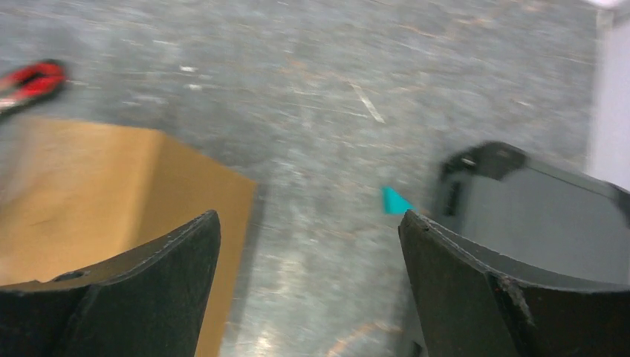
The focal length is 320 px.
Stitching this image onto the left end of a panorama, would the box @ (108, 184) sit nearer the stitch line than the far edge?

No

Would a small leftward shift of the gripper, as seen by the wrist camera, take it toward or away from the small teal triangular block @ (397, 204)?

Away from

